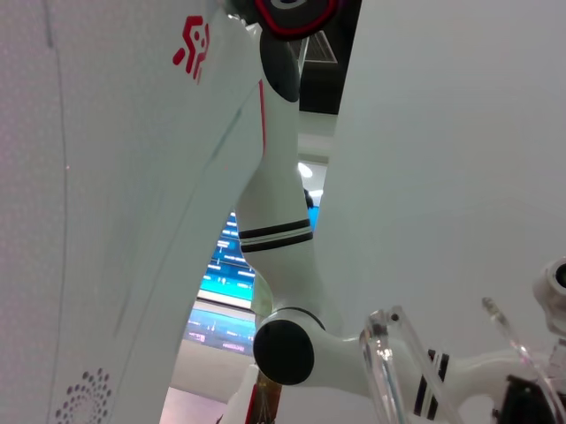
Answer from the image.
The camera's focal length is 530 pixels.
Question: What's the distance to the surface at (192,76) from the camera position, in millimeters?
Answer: 269

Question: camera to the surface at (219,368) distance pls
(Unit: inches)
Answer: 125.3

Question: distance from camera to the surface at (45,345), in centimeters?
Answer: 21.4

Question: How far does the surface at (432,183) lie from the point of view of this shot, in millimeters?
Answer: 815

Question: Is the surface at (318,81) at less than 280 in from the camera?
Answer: yes

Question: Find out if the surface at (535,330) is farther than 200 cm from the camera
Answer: no

